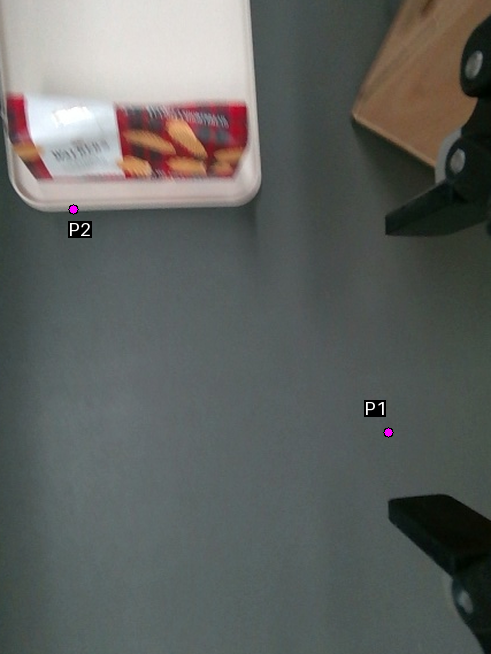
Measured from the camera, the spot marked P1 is 0.576 m away.
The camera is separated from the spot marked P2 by 0.482 m.
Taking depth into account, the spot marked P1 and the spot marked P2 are 0.465 m apart.
